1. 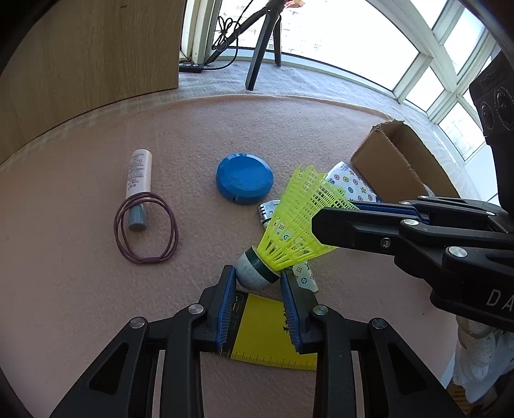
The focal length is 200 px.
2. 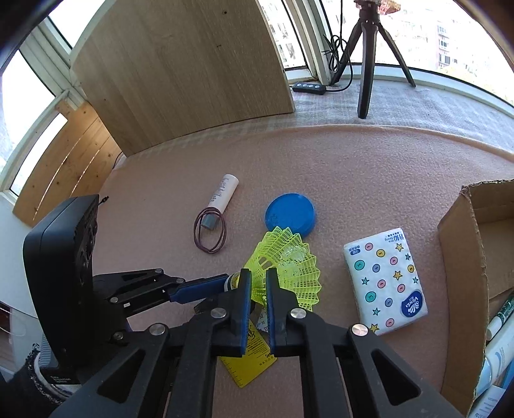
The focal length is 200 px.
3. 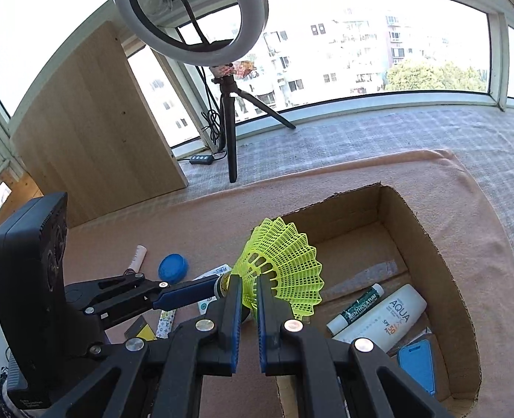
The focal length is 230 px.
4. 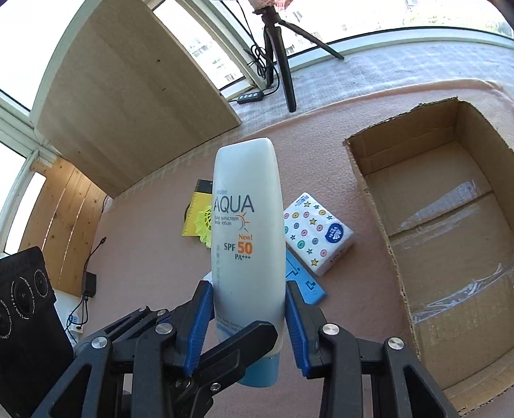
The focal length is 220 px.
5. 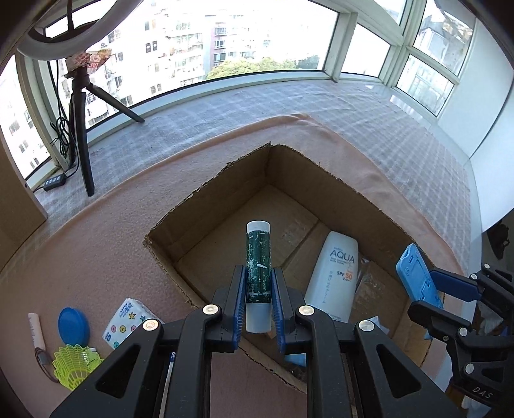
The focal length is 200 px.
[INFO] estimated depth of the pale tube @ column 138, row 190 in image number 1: 12.9 centimetres
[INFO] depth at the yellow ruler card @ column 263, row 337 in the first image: 12.2 centimetres
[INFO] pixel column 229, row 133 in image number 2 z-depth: 33.1 centimetres
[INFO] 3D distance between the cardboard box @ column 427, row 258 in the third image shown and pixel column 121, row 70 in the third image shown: 54.6 centimetres
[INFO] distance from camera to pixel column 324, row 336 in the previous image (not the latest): 7.0 centimetres
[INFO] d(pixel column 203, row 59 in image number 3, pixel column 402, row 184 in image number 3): 36.9 centimetres
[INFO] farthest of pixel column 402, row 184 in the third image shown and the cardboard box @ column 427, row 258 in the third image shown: pixel column 402, row 184 in the third image shown
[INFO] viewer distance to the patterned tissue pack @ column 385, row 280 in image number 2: 11.7 centimetres
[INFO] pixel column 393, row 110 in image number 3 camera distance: 43.7 centimetres
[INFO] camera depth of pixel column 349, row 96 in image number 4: 31.2 centimetres
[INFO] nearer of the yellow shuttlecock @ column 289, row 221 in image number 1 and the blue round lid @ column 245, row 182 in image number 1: the yellow shuttlecock
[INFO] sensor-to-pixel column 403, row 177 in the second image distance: 17.1 centimetres
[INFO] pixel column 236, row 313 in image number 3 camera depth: 8.3 centimetres
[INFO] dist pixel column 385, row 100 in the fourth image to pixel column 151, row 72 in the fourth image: 41.3 centimetres
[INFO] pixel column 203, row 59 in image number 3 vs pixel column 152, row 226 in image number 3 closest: pixel column 203, row 59 in image number 3
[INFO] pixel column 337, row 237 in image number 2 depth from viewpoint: 17.5 centimetres
